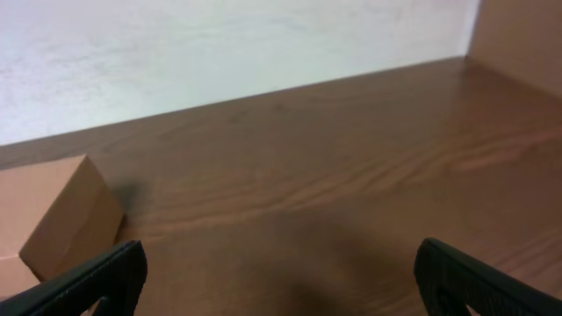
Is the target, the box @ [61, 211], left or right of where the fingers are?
For the box @ [61, 211], it's left.
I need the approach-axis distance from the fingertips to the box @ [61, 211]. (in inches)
That'd be 5.9 inches.
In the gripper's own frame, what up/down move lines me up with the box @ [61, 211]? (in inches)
The gripper should go 3.5 inches down.
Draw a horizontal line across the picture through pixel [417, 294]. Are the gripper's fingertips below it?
No.
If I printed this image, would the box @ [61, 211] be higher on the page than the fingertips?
Yes.
